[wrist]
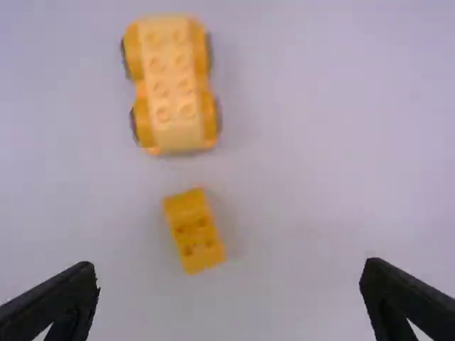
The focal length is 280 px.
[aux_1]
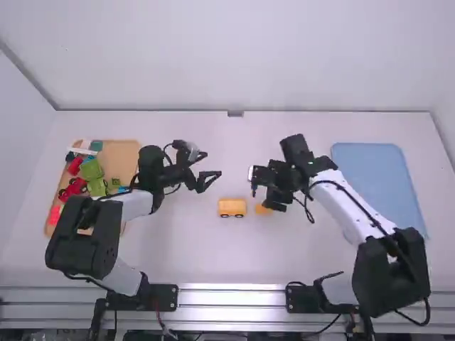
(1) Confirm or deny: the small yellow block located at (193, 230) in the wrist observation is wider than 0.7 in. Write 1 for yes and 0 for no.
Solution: 1
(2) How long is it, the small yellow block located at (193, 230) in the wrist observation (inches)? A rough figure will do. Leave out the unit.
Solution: 2
